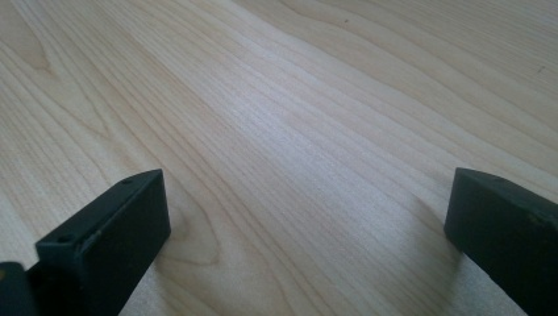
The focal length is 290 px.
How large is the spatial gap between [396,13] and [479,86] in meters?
0.069

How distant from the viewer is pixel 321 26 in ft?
0.586

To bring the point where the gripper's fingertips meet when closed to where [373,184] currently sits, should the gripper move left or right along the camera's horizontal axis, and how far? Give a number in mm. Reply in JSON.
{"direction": "right", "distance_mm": 35}

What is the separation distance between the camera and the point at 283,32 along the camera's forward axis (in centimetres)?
17.6

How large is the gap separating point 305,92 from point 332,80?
0.057 feet

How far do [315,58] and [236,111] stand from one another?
0.057m

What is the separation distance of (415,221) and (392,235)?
12 mm

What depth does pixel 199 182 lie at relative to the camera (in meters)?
0.134

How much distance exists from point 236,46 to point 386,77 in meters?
0.089

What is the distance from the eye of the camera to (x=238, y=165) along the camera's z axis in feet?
0.450

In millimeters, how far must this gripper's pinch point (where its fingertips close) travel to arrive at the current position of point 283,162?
27

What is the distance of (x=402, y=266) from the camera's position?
0.388 ft

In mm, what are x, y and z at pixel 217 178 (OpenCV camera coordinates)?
(-28, 10, 134)

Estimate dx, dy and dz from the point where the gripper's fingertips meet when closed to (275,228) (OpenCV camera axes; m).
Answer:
(-0.010, 0.024, 0.012)

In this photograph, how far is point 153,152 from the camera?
0.460 feet

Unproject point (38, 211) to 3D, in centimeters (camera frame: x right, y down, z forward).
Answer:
(-10.8, 2.4, 12.7)

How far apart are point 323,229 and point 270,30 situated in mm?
124

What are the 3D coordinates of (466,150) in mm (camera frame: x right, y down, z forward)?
(94, -3, 141)

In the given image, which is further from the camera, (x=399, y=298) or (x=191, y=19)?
(x=191, y=19)

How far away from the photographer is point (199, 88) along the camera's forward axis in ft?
0.514

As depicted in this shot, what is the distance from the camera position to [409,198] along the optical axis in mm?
131

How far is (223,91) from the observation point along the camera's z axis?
156 millimetres

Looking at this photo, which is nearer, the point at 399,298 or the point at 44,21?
the point at 399,298

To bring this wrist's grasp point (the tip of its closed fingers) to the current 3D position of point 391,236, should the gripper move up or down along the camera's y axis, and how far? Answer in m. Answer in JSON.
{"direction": "down", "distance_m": 0.028}
